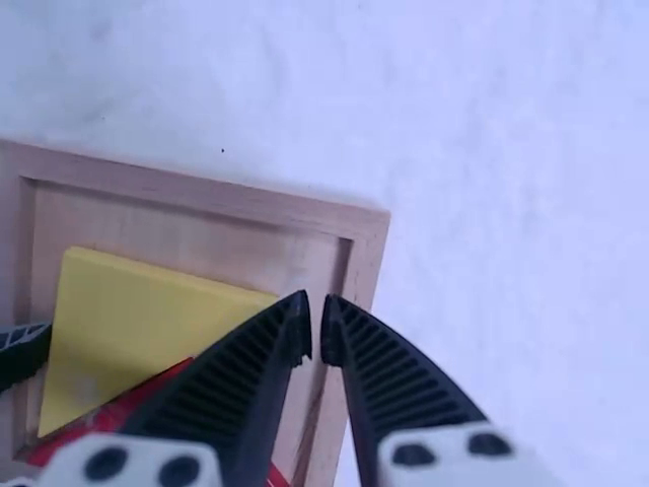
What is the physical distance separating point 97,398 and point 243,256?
70 mm

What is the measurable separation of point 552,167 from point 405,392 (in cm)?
9.3

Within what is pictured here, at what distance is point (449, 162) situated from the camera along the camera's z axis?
0.145 meters

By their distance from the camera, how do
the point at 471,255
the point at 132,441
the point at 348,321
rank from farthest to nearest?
the point at 471,255 → the point at 348,321 → the point at 132,441

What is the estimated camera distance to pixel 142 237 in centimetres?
14.9

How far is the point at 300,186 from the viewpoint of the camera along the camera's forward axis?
146 millimetres

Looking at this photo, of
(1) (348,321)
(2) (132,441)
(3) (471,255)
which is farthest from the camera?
(3) (471,255)

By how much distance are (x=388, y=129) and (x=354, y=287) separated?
52 mm

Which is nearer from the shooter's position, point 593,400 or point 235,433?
point 235,433

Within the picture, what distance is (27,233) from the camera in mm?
148

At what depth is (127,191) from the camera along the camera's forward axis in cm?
14.4

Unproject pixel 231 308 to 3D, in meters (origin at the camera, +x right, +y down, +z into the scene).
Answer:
(-0.034, 0.021, 0.148)

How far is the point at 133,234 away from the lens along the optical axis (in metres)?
0.149

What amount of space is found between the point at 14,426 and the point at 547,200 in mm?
199

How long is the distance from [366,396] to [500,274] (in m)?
0.081

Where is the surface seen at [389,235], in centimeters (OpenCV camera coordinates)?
(1.8, -0.3, 15.0)

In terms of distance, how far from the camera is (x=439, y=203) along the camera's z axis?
148 mm

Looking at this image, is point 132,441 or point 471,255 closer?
point 132,441

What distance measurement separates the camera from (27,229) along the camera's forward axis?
0.148 metres

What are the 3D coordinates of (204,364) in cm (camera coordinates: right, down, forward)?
(-2.8, 2.6, 9.9)

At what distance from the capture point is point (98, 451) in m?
0.074

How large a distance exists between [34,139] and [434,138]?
12.4cm

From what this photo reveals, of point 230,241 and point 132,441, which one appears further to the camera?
point 230,241
